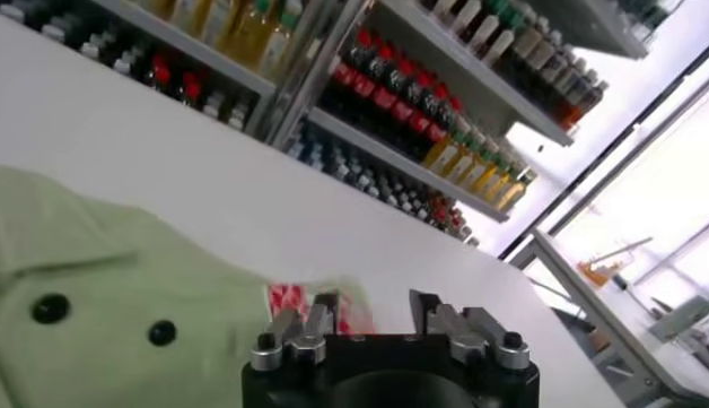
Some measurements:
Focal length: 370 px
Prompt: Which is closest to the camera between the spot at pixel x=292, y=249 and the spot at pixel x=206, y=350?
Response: the spot at pixel x=206, y=350

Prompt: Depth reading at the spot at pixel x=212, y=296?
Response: 10.8 inches

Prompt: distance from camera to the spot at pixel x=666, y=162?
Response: 85.3 inches

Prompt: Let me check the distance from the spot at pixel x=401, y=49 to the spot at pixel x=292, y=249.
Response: 43.1 inches

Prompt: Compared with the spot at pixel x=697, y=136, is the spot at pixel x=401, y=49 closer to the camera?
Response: yes

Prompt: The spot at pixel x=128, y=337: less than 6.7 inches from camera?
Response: no

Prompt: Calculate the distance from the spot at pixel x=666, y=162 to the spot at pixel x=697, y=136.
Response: 7.4 inches

